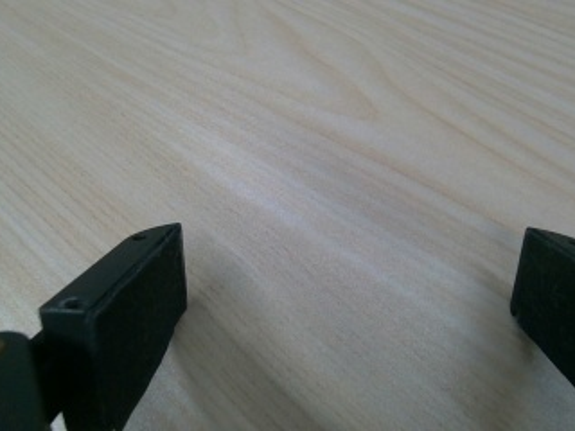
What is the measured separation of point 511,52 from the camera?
0.142 meters

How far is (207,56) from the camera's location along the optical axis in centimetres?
14.7

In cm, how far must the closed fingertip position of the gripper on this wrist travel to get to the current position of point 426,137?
4.6

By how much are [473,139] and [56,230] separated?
0.425 feet

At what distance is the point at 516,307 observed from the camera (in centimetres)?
9.5

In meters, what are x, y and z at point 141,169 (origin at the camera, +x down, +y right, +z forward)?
(-0.014, -0.045, 0.123)

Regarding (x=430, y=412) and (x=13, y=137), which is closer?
(x=430, y=412)

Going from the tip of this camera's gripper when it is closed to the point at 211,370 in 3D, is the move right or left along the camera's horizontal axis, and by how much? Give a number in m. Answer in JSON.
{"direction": "left", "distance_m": 0.034}

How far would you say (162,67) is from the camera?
0.145 meters

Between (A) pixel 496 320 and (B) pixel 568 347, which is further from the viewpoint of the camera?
(A) pixel 496 320

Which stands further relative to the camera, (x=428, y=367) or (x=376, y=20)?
(x=376, y=20)

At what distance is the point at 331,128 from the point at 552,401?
95 mm

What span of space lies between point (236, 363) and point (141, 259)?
3.9cm

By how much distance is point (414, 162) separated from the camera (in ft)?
0.394

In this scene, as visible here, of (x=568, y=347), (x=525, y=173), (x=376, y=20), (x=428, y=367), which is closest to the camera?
(x=568, y=347)

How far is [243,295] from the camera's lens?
0.102 m

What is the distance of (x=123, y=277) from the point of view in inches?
2.59

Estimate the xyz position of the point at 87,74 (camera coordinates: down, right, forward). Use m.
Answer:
(-0.051, -0.072, 0.144)

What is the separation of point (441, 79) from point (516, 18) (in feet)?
0.166

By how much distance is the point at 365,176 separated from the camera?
0.118 meters

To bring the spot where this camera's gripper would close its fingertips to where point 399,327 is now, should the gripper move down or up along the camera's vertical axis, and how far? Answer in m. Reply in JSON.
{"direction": "down", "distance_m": 0.022}

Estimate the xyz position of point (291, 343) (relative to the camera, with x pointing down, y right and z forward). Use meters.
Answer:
(0.032, 0.001, 0.096)

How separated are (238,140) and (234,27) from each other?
57mm

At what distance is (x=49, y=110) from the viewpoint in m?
0.137

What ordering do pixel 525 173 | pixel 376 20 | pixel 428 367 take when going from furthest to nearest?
pixel 376 20, pixel 525 173, pixel 428 367

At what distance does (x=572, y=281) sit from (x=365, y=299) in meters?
0.046

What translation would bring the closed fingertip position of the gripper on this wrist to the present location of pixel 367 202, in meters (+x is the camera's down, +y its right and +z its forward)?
(-0.010, 0.008, 0.002)
